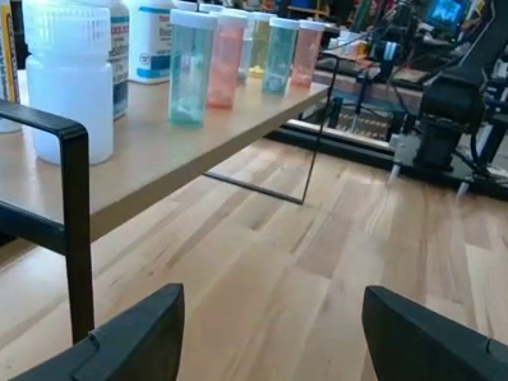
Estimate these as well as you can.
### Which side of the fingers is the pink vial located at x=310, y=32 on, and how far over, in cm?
Right 5.5 centimetres

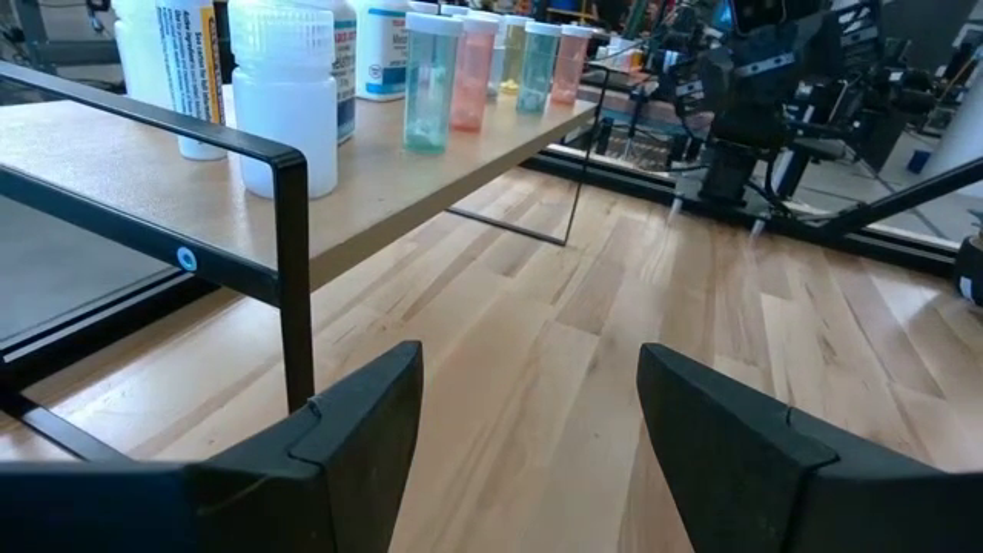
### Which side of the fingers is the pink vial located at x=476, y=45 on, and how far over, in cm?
Left 2.1 centimetres

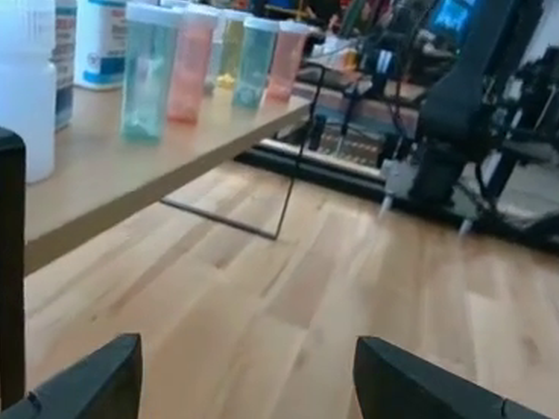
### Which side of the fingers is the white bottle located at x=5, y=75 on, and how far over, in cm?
Left 7.6 centimetres

